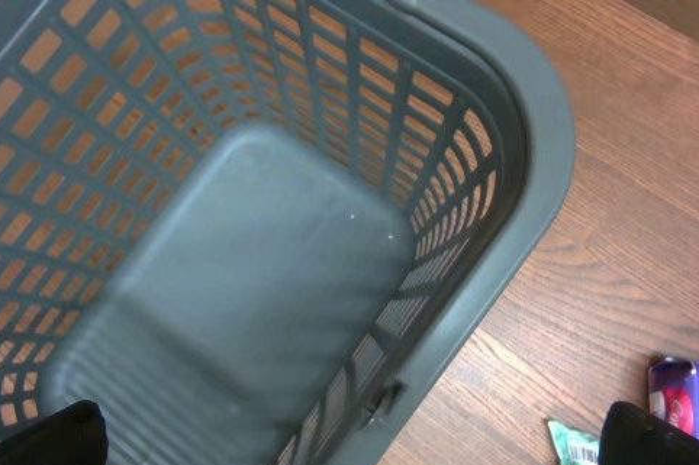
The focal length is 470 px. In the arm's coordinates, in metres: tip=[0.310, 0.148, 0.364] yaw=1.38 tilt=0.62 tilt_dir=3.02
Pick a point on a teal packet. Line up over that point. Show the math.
Teal packet: at (582, 457)
Where the gripper would land: (359, 358)
Gap right in the picture ≈ 0.045 m
Gap up in the picture ≈ -0.003 m
Picture right, in the arm's axes = (cos(yaw), sin(yaw)) = (cos(1.38), sin(1.38)) = (0.190, 0.982)
Picture up, in the arm's axes = (-sin(yaw), cos(yaw)) = (-0.982, 0.190)
Move = gap right * picture right + gap up * picture up = 0.045 * (0.190, 0.982) + (-0.003) * (-0.982, 0.190) = (0.011, 0.044) m
New position = tip + move = (0.310, 0.148) + (0.011, 0.044) = (0.321, 0.192) m
Length of the move = sqrt(0.011^2 + 0.044^2) = 0.045 m
Lined up before the move (within 0.02 m)? 0.045 >= 0.02, so no
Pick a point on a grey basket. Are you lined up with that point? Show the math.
Grey basket: at (286, 158)
Where the gripper would land: (359, 358)
Gap right in the picture ≈ -0.076 m
Gap up in the picture ≈ 0.197 m
Picture right, in the arm's axes = (cos(yaw), sin(yaw)) = (cos(1.38), sin(1.38)) = (0.190, 0.982)
Picture up, in the arm's axes = (-sin(yaw), cos(yaw)) = (-0.982, 0.190)
Move = gap right * picture right + gap up * picture up = -0.076 * (0.190, 0.982) + 0.197 * (-0.982, 0.190) = (-0.208, -0.037) m
New position = tip + move = (0.310, 0.148) + (-0.208, -0.037) = (0.102, 0.111) m
Length of the move = sqrt((-0.208)^2 + (-0.037)^2) = 0.211 m
Lined up (within 0.02 m)? 0.211 >= 0.02, so no
